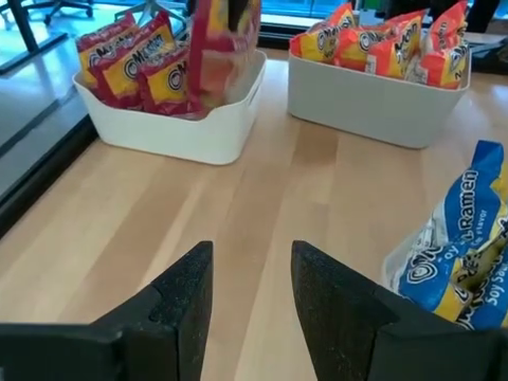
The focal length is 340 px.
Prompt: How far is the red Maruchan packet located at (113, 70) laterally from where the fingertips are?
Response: 11.8 centimeters to the left.

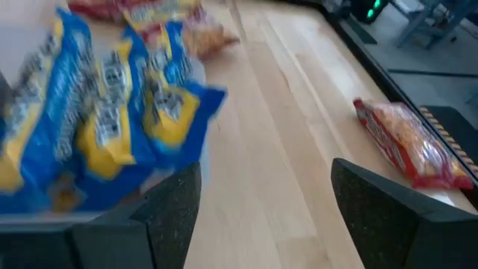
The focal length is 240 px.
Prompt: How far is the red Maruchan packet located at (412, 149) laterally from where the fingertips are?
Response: 19.5 centimeters to the right.

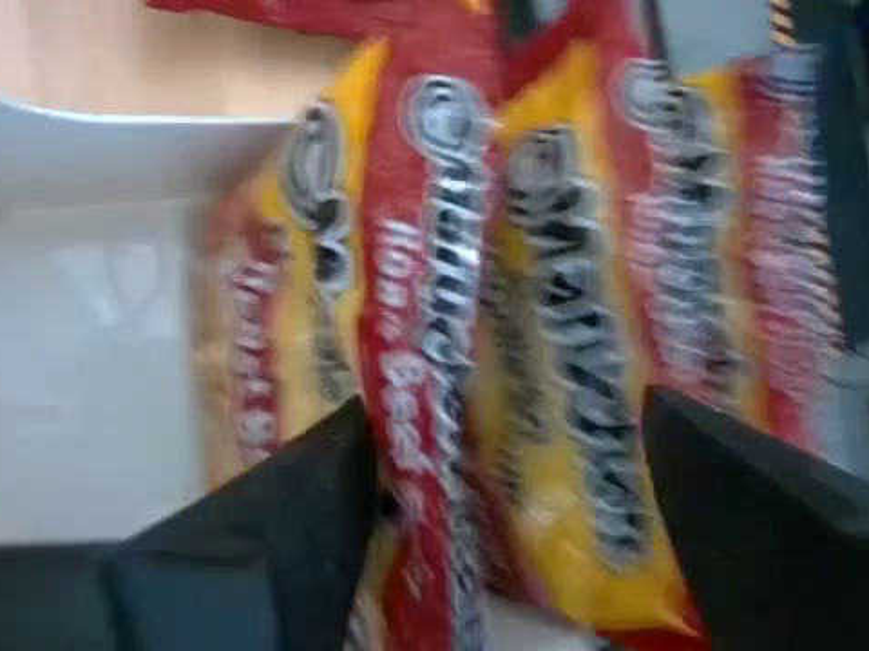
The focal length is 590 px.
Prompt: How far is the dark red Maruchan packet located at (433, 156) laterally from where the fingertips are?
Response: 1.3 centimeters to the left.

